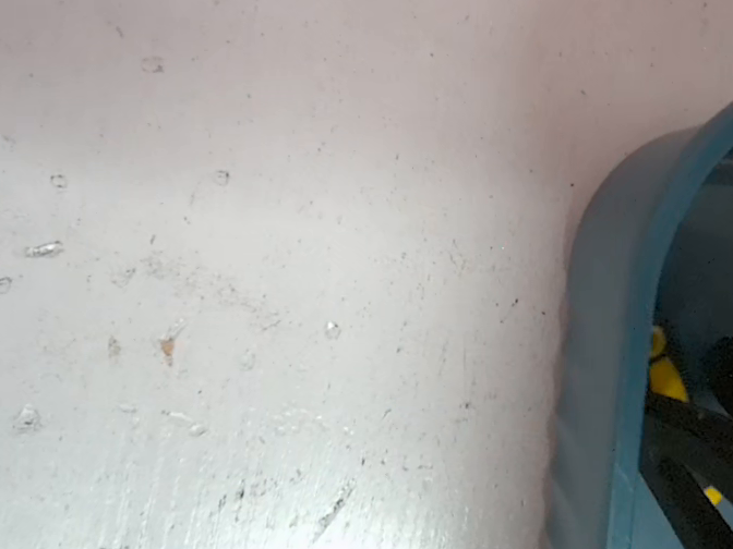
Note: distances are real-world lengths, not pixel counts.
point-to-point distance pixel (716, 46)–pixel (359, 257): 116 mm.
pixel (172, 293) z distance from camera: 190 mm.
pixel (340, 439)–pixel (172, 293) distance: 55 mm.
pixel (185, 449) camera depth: 195 mm.
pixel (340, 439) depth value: 199 mm.
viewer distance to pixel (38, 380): 189 mm.
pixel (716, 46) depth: 195 mm.
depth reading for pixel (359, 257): 193 mm.
